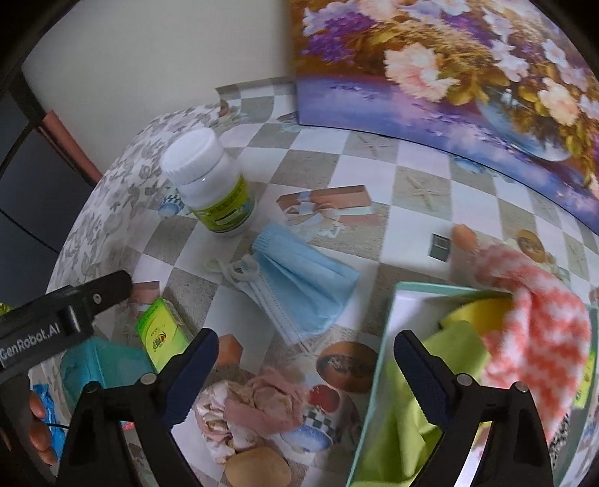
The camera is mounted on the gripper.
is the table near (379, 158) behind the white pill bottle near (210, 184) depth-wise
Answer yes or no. Yes
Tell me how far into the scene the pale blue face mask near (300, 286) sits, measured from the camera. Roughly 0.169 meters.
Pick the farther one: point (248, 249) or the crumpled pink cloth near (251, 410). That's point (248, 249).
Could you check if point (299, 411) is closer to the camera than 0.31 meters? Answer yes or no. Yes
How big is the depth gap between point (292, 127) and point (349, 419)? Close to 0.170 meters.
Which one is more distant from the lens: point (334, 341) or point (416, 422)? Farther: point (334, 341)
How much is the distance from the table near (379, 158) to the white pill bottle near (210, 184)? I'd say 0.188 meters.
